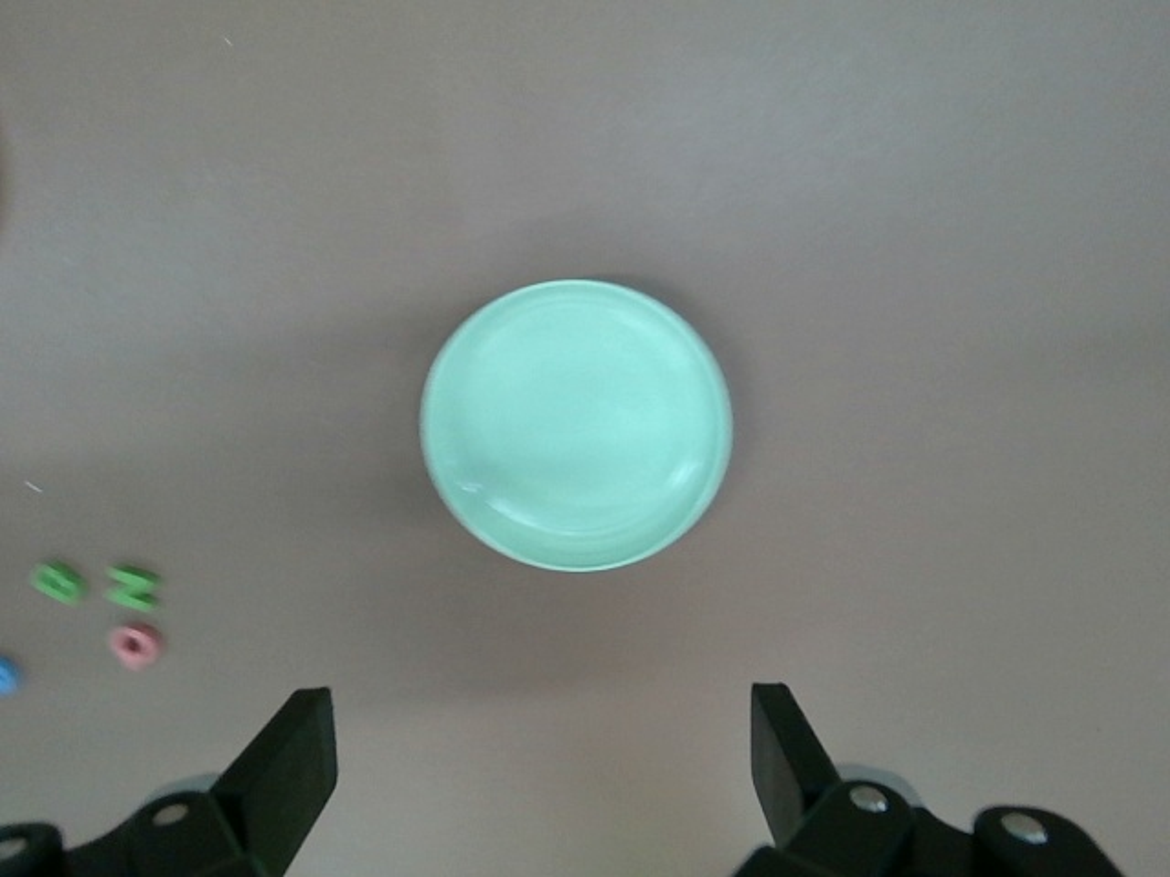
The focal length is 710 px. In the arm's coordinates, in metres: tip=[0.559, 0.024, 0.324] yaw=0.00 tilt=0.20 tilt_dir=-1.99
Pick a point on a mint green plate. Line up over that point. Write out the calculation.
Mint green plate: pixel (578, 410)
Going straight down, the gripper lands at: (607, 390)
Offset right in the image ≈ -0.019 m
Offset up in the image ≈ -0.014 m
Image right, in the arm's axes = (cos(yaw), sin(yaw)) = (cos(0.00), sin(0.00)) = (1.000, 0.000)
Image up, in the arm's axes = (-sin(yaw), cos(yaw)) = (0.000, 1.000)
Move = offset right · image right + offset up · image up = -0.019 · (1.000, 0.000) + (-0.014) · (0.000, 1.000) = (-0.019, -0.014) m
New position = tip + move = (0.559, 0.024) + (-0.019, -0.014) = (0.540, 0.010) m
Distance to move = √((-0.019)² + (-0.014)²) = 0.024 m
Lined up to begin with (within 0.02 m)? 0.024 ≥ 0.02, so no
